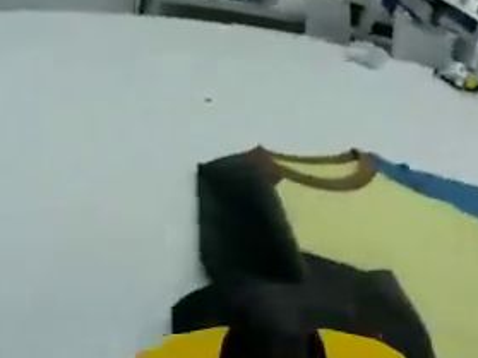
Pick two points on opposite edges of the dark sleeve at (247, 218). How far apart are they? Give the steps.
True span ≈ 5.9 cm
Edges: (200, 220), (287, 217)
Apparent span = √((287 - 200)² + (220 - 217)²) = 87 px
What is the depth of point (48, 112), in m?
0.325
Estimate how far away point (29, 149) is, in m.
0.263
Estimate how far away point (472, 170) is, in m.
0.495
